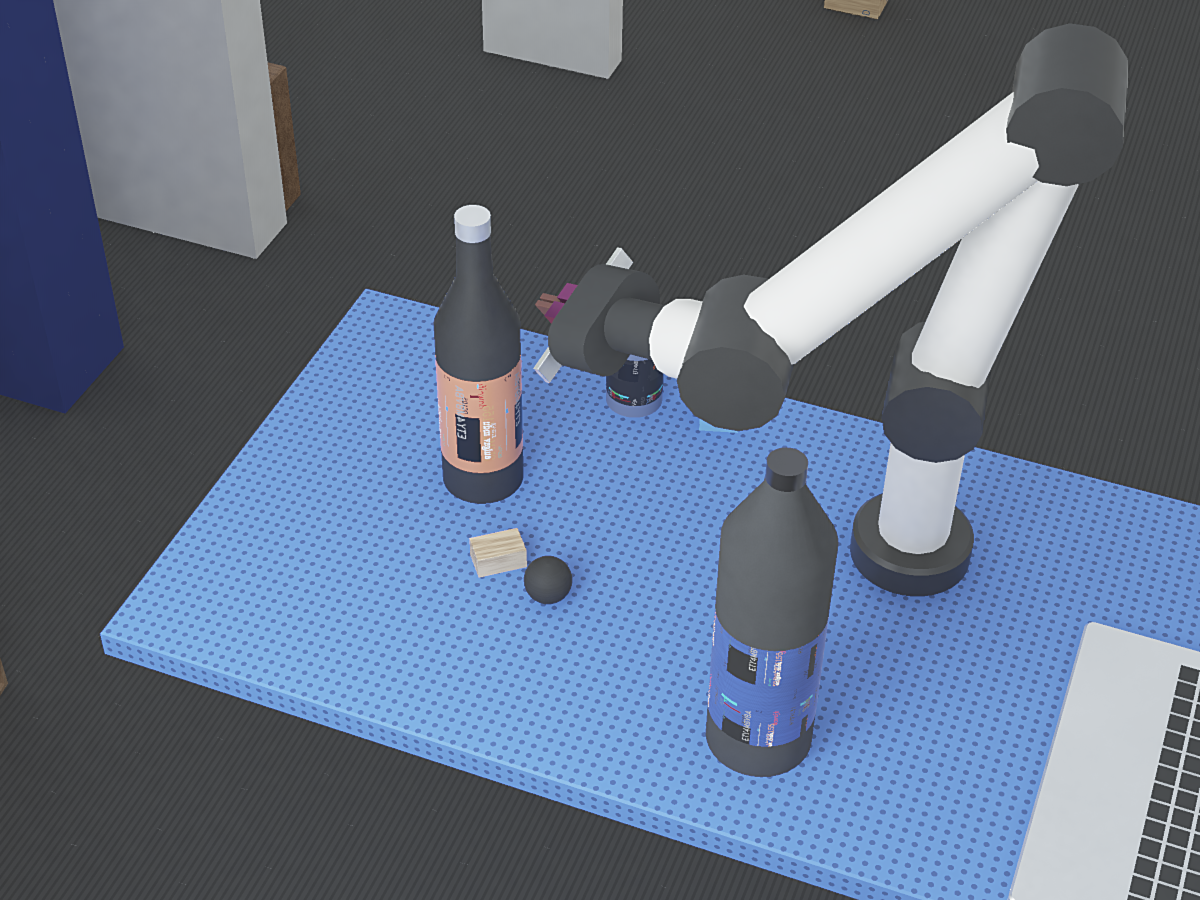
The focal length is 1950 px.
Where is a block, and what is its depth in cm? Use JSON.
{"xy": [498, 552], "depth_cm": 172.7}
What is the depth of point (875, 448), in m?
1.865
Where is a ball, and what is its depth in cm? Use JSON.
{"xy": [548, 579], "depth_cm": 168.4}
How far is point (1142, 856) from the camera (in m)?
1.512
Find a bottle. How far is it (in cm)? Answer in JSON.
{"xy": [770, 622], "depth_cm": 145.1}
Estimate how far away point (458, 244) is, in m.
1.636
